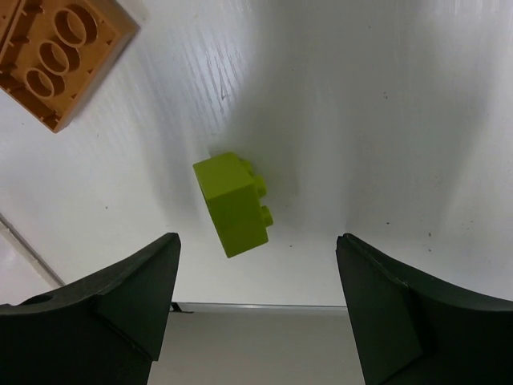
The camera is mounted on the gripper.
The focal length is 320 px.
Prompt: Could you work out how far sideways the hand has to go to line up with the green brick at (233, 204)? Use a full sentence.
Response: The left-right offset of the green brick at (233, 204) with respect to the end effector is 8mm left.

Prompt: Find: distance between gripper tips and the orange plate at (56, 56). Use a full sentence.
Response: The straight-line distance between the gripper tips and the orange plate at (56, 56) is 113mm.

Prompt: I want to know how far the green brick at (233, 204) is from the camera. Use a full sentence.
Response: In camera coordinates, the green brick at (233, 204) has a depth of 124mm.

